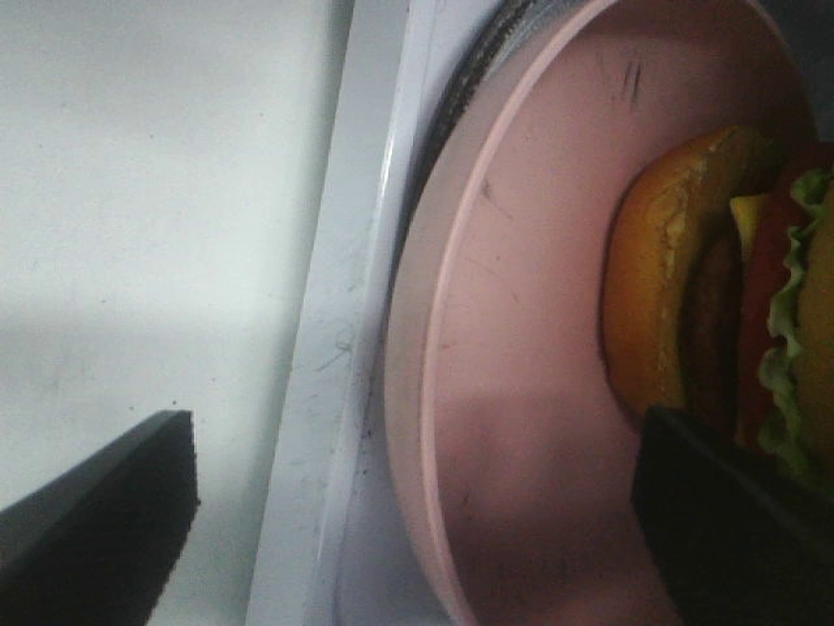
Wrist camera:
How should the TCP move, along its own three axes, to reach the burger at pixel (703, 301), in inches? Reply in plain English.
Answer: 3.2 inches to the right, 0.1 inches up and 2.6 inches forward to reach the burger at pixel (703, 301).
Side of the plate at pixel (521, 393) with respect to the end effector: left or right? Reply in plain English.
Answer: Confirmed: right.
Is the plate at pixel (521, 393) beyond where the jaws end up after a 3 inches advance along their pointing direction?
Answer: no
